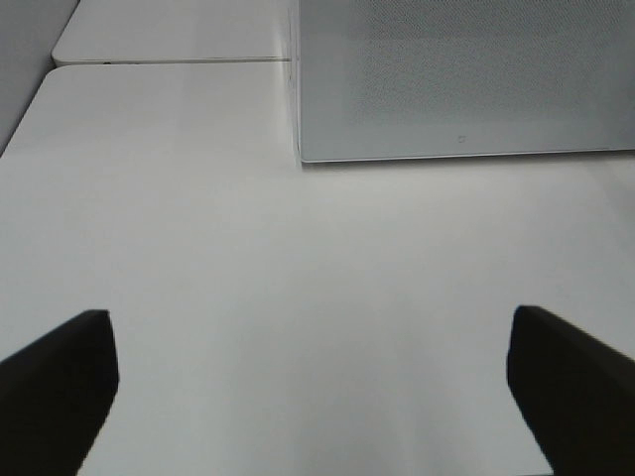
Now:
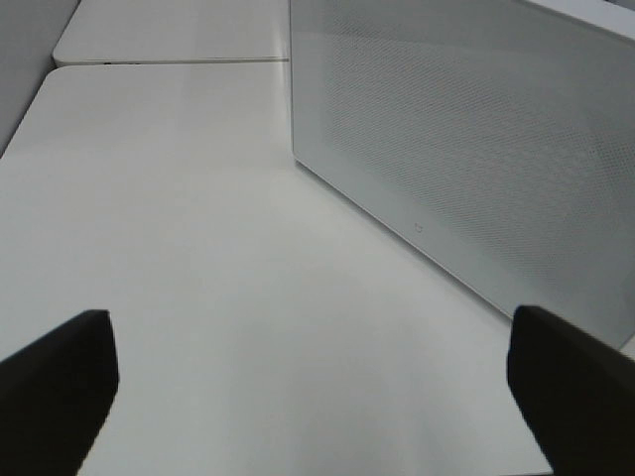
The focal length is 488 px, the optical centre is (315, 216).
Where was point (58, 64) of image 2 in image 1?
[57, 64]
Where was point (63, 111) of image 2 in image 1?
[63, 111]
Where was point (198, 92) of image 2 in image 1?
[198, 92]
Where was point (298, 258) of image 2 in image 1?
[298, 257]
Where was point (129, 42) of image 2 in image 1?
[129, 41]
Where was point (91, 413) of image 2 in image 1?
on the gripper
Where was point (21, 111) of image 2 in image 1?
[20, 111]
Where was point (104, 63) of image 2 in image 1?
[104, 63]
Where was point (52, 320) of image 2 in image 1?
[51, 320]
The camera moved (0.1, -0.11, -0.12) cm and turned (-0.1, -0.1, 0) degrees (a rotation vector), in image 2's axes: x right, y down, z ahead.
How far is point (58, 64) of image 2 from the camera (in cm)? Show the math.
In image 1: (57, 64)
Lens distortion: small
Corrected for the turn = (57, 64) rotated by (0.1, 0.1, 0) degrees = (58, 63)
Disparity in y = 63 - 64 = -1 px, too small to triangulate
Depth ≈ 67.7 cm
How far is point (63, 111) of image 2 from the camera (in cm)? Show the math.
In image 1: (63, 111)
Lens distortion: small
Corrected for the turn = (63, 111) rotated by (0.1, 0.1, 0) degrees = (64, 110)
Disparity in x = 64 - 63 = 1 px, too small to triangulate
Depth ≈ 59.8 cm
